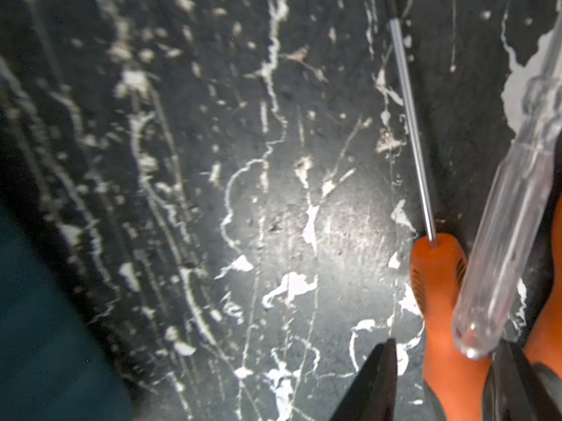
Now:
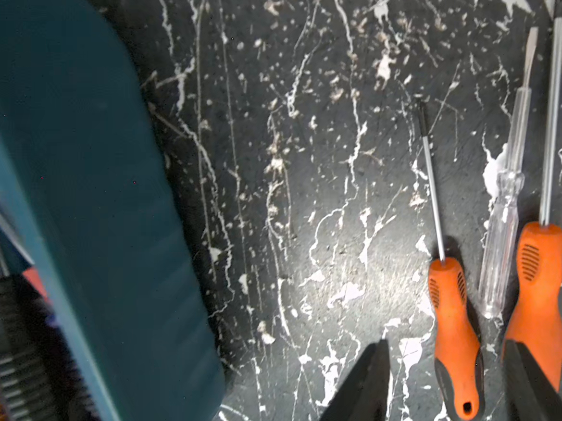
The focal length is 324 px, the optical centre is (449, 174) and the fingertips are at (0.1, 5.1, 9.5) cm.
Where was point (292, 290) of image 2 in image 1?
[206, 284]
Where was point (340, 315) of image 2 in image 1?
[285, 316]
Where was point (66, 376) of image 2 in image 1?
out of view
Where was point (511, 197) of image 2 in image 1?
[548, 135]
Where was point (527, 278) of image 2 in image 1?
out of view
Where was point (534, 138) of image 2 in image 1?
out of view
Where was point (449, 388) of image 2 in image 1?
out of view
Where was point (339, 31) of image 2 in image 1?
out of view
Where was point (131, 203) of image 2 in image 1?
out of view
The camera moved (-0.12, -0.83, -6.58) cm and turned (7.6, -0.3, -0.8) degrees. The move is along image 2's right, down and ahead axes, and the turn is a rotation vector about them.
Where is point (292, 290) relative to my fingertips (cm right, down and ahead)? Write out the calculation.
Same point in image 1: (206, 284)
Lens distortion: small
With the camera's turn undone = (206, 284) rotated by (-7.6, 0.3, 0.8) degrees = (193, 330)
Shift in x = 193 − 292 = -99 px
Pixels from centre = 193 − 449 = -256 px
Depth = (focal length × move right − pixels from centre × move ahead) ÷ shift = (324 × (-0.12) − (-256) × (-6.58)) ÷ (-99) = (-38.88 − 1684.48) ÷ (-99) = -1723.36 ÷ (-99) = 17.4 cm
Right of the camera ≈ -8.4 cm
Down from the camera ≈ 5.8 cm
Offset = (right, down, depth) − fingertips = (-8.4, 5.8, 17.4) − (0.1, 5.1, 9.5) = (-8.5, 0.7, 7.9) cm
Between the fingers? no
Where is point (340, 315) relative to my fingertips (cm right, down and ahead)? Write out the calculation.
Same point in image 1: (285, 316)
Lens distortion: small
With the camera's turn undone = (285, 316) rotated by (-7.6, 0.3, 0.8) degrees = (273, 368)
Shift in x = 273 − 340 = -67 px
Pixels from centre = 273 − 449 = -176 px
Depth = (focal length × move right − pixels from centre × move ahead) ÷ shift = (324 × (-0.12) − (-176) × (-6.58)) ÷ (-67) = (-38.88 − 1158.08) ÷ (-67) = -1196.96 ÷ (-67) = 17.9 cm
Right of the camera ≈ -6.0 cm
Down from the camera ≈ 7.2 cm
Offset = (right, down, depth) − fingertips = (-6.0, 7.2, 17.9) − (0.1, 5.1, 9.5) = (-6.1, 2.1, 8.4) cm
Between the fingers? no
